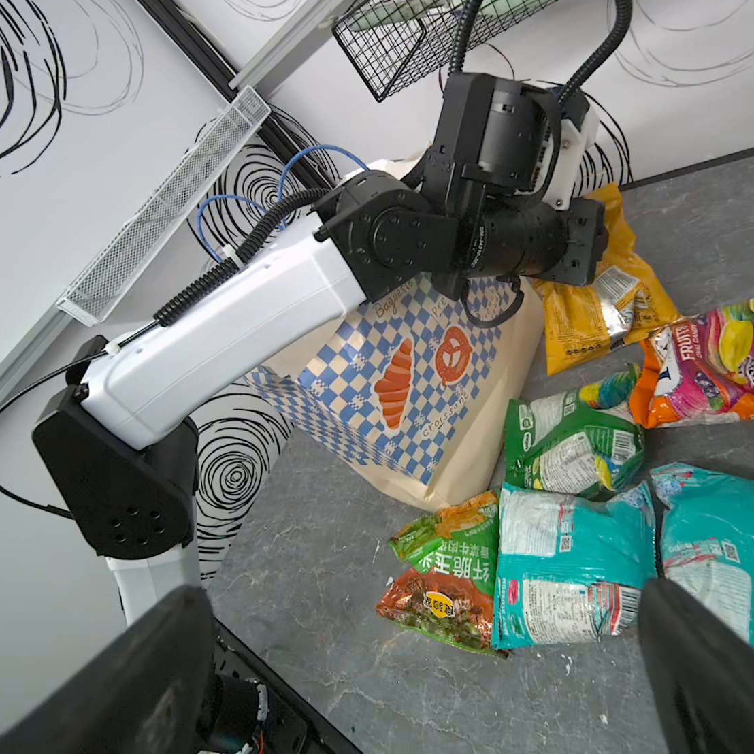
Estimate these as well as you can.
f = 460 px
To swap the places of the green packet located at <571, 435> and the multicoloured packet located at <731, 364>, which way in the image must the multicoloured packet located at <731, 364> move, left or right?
left
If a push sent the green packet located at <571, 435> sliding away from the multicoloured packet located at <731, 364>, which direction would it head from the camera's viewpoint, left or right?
left
